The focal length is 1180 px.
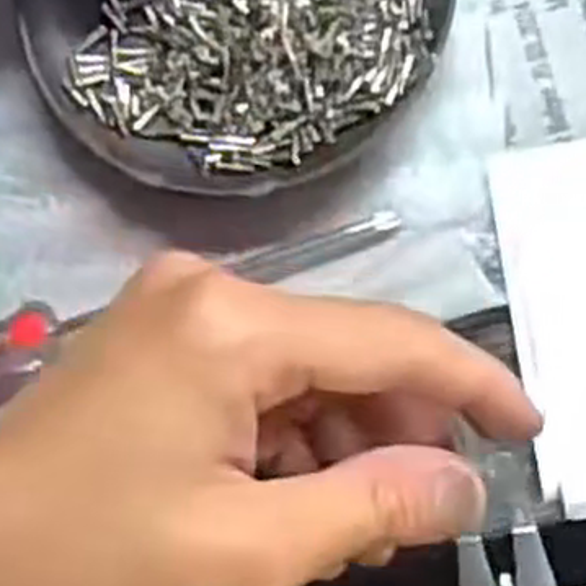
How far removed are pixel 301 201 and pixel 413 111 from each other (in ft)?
0.132

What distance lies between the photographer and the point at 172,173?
1.049 feet

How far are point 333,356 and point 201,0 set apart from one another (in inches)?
5.52

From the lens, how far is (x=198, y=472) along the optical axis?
0.220 m

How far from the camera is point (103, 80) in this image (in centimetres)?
33.0

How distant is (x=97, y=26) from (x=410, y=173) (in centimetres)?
9.7

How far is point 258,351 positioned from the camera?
22.5 centimetres

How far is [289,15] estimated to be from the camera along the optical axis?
1.057ft

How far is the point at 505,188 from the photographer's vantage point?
319mm

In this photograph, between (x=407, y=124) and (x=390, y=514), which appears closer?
(x=390, y=514)

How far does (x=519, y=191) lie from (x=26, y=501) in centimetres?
16.4

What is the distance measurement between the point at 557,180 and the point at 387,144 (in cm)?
4.7

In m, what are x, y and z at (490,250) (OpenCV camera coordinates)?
(0.054, -0.011, 0.319)

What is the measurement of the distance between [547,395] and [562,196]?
0.178 feet

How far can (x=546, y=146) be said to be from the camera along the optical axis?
32.0 cm

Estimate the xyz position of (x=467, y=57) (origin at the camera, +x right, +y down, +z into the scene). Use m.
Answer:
(0.048, -0.065, 0.327)

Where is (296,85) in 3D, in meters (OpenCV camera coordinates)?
(0.001, -0.056, 0.320)

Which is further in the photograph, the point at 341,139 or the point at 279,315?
the point at 341,139

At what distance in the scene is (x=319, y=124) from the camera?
1.044ft

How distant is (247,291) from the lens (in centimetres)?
22.8
